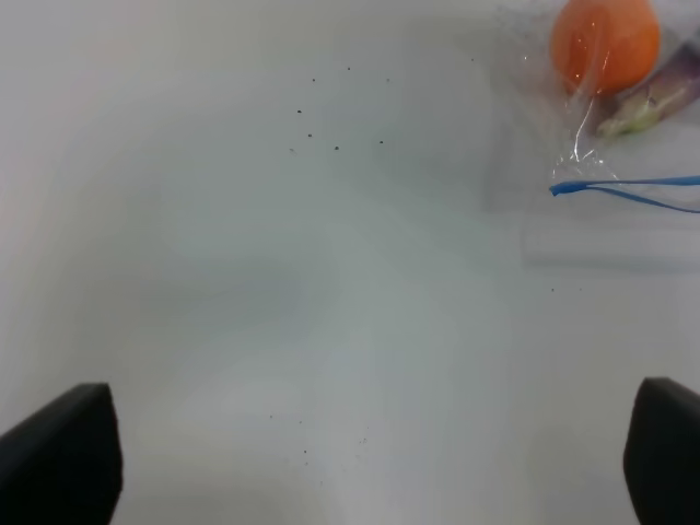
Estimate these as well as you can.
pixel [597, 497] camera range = 330 mm.
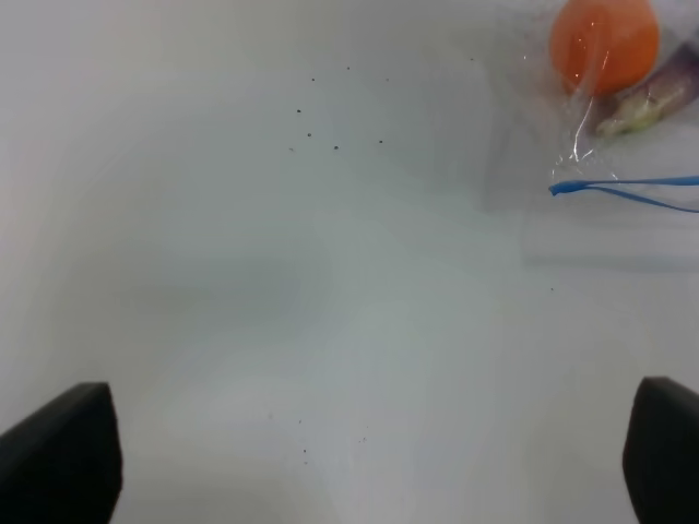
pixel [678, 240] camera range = 359 mm.
